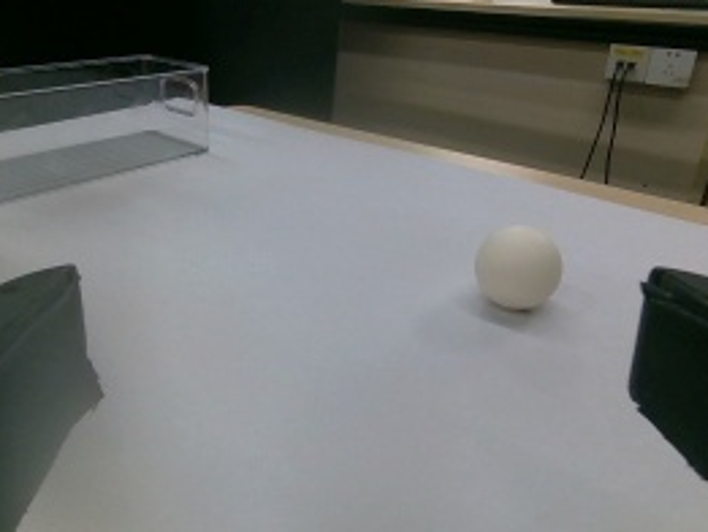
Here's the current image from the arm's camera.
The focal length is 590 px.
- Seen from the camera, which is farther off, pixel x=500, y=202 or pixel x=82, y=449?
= pixel x=500, y=202
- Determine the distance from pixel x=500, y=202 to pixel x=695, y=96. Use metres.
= 1.17
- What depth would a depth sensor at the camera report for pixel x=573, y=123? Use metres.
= 1.51
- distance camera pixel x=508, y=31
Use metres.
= 1.53
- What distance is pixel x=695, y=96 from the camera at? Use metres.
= 1.34
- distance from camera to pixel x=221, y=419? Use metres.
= 0.21
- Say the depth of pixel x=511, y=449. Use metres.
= 0.21
